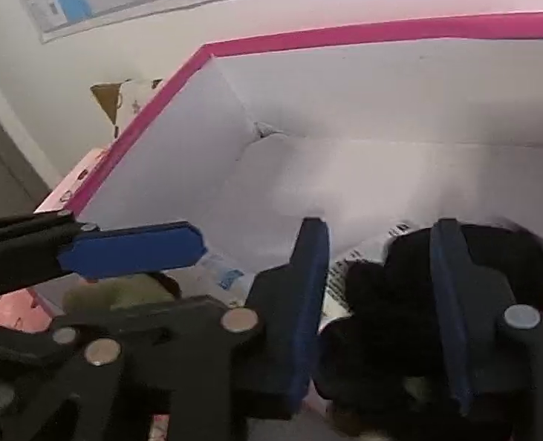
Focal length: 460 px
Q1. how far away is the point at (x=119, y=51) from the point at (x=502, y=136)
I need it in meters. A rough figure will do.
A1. Around 0.49 m.

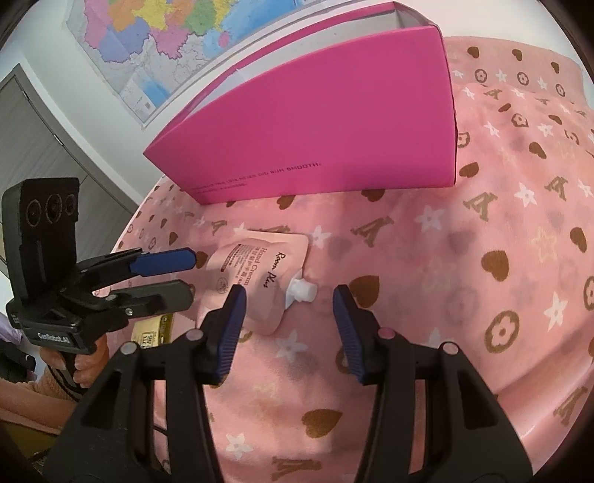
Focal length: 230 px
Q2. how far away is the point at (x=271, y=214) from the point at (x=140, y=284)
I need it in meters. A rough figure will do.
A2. Around 0.21 m.

